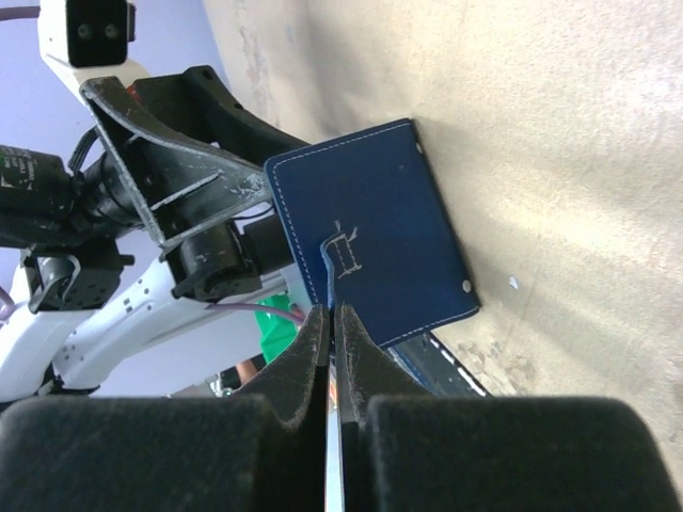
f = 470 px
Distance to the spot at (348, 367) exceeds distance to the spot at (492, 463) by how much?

Approximately 2.3 inches.

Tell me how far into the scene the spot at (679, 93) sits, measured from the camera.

I'd say 4.3 inches.

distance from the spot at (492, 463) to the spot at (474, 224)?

It comes to 7.6 inches.

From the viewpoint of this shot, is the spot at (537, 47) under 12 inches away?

yes

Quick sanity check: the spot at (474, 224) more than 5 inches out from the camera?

yes

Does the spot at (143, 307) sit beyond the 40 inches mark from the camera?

no

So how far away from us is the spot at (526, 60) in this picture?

About 5.8 inches from the camera.

